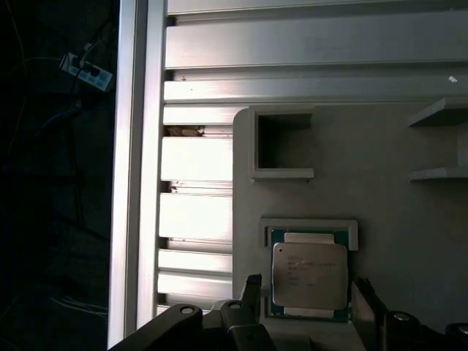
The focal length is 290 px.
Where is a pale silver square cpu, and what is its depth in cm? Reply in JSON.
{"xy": [309, 270], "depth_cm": 14.7}
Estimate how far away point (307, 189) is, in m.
0.171
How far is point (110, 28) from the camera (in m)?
1.150
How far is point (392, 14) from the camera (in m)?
0.167
